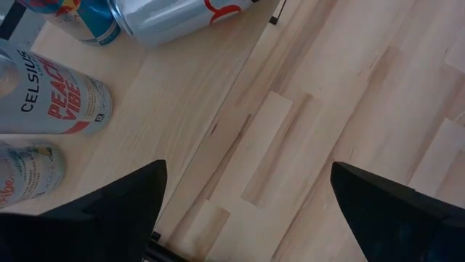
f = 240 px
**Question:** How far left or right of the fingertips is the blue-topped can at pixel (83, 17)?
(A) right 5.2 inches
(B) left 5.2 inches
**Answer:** (B) left 5.2 inches

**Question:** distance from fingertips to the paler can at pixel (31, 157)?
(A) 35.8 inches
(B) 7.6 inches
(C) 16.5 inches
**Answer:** (B) 7.6 inches

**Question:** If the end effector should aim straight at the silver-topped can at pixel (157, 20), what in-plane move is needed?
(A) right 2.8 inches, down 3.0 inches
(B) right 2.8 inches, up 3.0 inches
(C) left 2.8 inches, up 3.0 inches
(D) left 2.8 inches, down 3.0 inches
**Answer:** (C) left 2.8 inches, up 3.0 inches

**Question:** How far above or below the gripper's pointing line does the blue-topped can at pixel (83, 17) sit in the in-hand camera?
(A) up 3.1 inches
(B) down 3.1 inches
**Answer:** (A) up 3.1 inches

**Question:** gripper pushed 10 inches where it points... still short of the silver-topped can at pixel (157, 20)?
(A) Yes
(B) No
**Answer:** (B) No

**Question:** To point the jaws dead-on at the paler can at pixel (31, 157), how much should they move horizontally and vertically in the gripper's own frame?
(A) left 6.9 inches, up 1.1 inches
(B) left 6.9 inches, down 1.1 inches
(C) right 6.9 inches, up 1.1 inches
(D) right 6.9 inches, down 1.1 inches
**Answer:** (B) left 6.9 inches, down 1.1 inches

